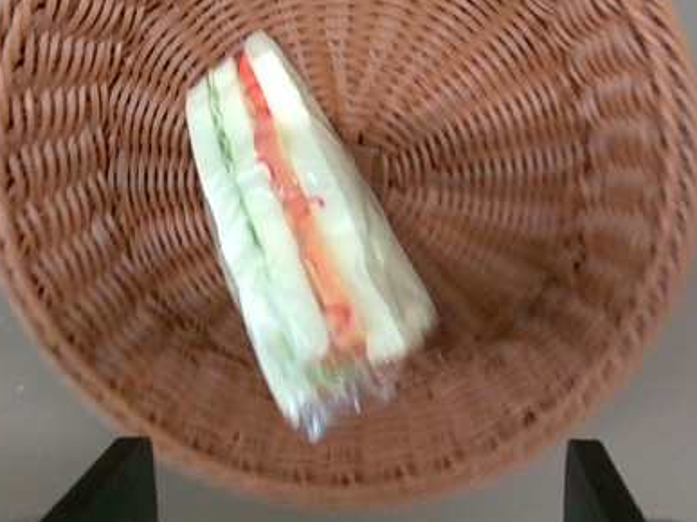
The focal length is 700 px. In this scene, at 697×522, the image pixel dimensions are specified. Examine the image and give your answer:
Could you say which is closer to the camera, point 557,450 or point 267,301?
point 267,301

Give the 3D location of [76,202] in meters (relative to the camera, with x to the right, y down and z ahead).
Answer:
(-0.119, -0.026, 0.319)

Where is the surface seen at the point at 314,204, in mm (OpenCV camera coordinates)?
(-12, -20, 249)

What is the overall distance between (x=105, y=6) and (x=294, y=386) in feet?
0.577

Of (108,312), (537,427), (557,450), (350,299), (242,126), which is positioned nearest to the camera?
(350,299)

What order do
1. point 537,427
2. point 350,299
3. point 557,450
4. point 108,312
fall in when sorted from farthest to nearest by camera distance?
point 557,450 → point 108,312 → point 537,427 → point 350,299

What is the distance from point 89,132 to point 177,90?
0.138 ft

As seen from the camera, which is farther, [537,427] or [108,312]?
[108,312]

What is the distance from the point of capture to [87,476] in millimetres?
136

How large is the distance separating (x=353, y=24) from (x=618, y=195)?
0.137m

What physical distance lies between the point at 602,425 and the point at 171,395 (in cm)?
22.0

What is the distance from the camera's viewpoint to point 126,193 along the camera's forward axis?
0.331 metres

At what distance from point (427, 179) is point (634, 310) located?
0.107 metres

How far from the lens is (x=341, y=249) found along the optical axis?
24.1cm

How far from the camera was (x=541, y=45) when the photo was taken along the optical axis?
294 millimetres

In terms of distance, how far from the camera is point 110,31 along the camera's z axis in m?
0.299

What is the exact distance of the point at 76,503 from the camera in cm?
12.7

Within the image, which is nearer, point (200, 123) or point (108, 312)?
point (200, 123)

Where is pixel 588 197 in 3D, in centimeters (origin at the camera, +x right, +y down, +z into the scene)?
(10.9, -2.9, 30.8)

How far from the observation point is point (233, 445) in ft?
1.088

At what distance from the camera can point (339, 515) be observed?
0.392 meters

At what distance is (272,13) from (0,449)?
0.885 feet

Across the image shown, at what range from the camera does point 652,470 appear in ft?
1.220
